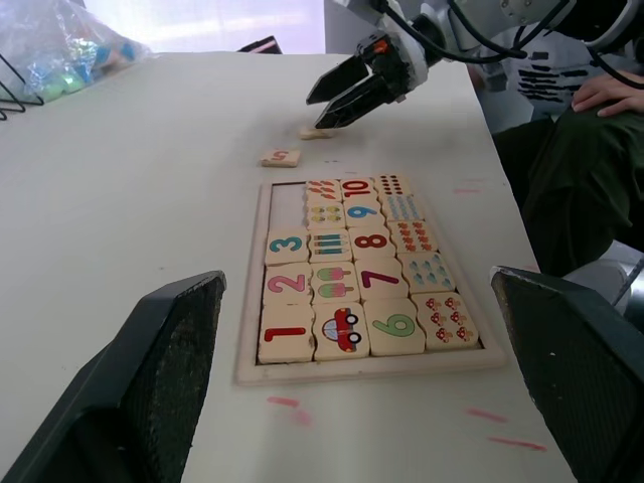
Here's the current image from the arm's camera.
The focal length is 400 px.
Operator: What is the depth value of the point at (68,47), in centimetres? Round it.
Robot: 59
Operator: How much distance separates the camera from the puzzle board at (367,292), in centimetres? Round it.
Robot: 23
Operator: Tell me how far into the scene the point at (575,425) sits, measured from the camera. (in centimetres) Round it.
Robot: 7
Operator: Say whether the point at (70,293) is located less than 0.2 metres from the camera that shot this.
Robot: no
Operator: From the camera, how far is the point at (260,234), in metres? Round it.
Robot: 0.28
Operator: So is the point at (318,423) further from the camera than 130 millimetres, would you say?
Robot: yes
